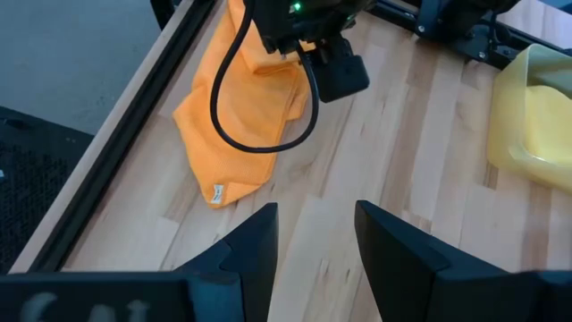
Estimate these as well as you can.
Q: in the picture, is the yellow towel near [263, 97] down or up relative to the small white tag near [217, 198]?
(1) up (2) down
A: 1
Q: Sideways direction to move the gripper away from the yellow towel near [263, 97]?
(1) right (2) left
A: 1
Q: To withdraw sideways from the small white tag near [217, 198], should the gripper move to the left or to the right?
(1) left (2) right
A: 2
